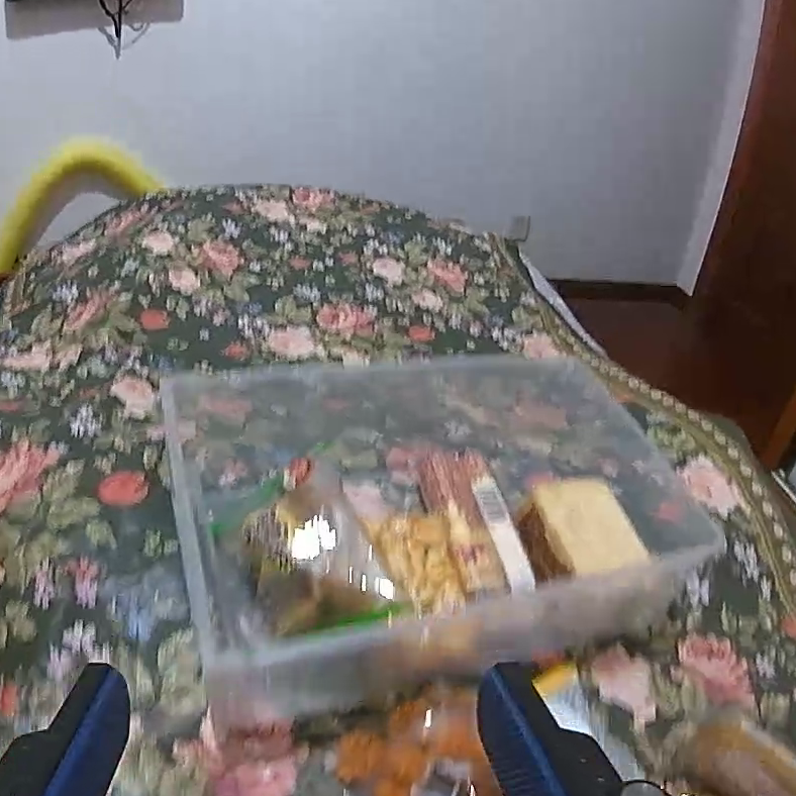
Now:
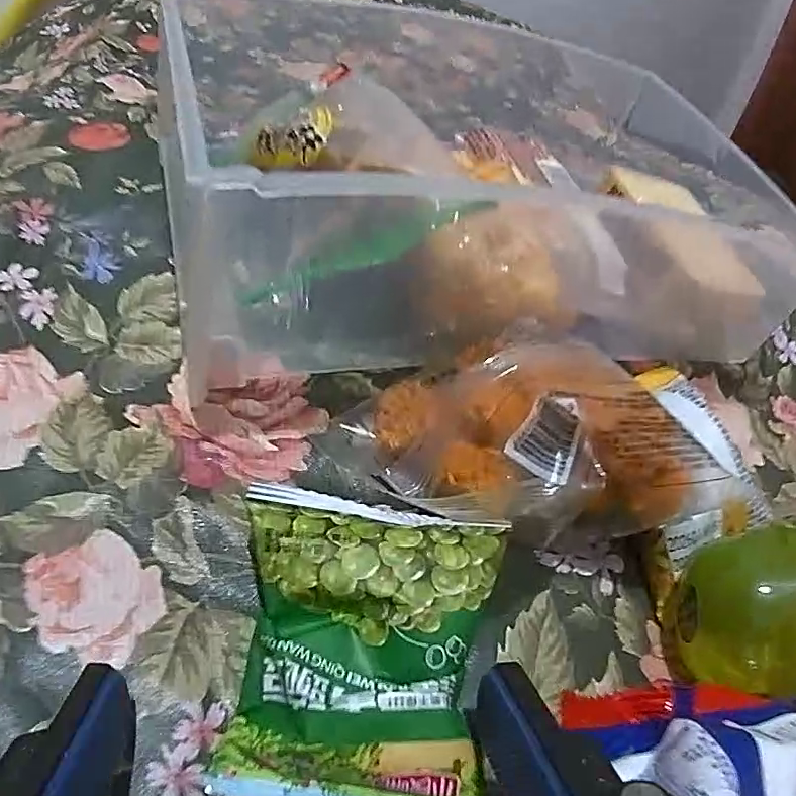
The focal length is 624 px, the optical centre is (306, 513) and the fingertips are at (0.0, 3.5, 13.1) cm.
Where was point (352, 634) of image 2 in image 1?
out of view
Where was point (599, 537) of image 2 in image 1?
out of view
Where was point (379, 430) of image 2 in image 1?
[339, 767]
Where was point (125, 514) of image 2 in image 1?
out of view
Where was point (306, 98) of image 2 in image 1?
[281, 491]
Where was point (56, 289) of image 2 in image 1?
[111, 647]
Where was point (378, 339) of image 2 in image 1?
[340, 697]
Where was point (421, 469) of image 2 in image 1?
out of view
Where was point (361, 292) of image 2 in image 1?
[330, 668]
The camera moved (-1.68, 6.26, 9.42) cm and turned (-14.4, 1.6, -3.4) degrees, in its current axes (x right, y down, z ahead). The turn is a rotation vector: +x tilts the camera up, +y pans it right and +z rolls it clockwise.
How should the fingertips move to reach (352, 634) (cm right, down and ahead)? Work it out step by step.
Match in image 1: out of view, so can't triangulate
Estimated depth ~ 12.5 cm
Right of the camera = (x - centre x) * depth / focal length = (352 - 306) * 12.5 / 624 = 0.9 cm
Down from the camera = (y - centre y) * depth / focal length = (634 - 513) * 12.5 / 624 = 2.4 cm
Offset = (right, down, depth) - fingertips = (0.9, 2.4, 12.5) - (0.0, 3.5, 13.1) = (0.9, -1.1, -0.6) cm
Between the fingers? maybe
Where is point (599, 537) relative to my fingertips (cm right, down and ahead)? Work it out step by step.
Match in image 1: out of view, so can't triangulate
Estimated depth ~ 15.4 cm
Right of the camera ~ 7.8 cm
Down from the camera ~ 0.7 cm
Offset = (right, down, depth) - fingertips = (7.8, 0.7, 15.4) - (0.0, 3.5, 13.1) = (7.8, -2.8, 2.3) cm
Between the fingers? no
